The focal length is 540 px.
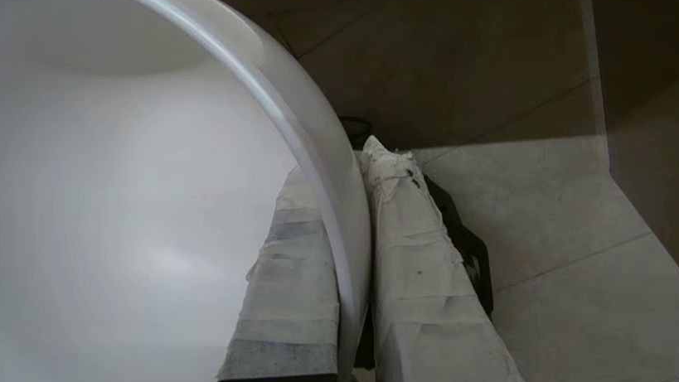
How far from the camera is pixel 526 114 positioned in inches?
43.21

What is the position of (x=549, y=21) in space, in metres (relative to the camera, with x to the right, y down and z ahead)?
(0.392, -0.319, 1.032)

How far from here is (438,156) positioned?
3.826ft

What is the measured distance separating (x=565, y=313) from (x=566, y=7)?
649 mm

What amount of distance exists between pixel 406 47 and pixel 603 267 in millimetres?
623

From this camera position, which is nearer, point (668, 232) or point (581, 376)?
point (668, 232)

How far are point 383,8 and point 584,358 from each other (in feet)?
2.942

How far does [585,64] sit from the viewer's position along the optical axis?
1.040 m

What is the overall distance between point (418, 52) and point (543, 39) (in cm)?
23.6

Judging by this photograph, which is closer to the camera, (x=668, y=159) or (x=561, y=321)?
(x=668, y=159)

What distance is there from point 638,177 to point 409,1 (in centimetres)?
53.6

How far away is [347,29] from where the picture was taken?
112.5cm

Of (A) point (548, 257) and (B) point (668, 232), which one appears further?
(A) point (548, 257)

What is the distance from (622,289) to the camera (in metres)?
1.171

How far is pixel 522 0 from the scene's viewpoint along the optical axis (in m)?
1.036

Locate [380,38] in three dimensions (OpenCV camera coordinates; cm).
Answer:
(8.2, -31.3, 111.5)

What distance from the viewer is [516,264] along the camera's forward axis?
3.963 ft

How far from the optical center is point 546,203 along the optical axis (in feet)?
3.764

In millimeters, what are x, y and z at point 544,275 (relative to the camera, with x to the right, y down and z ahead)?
(447, 186, 1200)

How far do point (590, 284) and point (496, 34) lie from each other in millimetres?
572

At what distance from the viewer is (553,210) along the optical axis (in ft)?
3.769
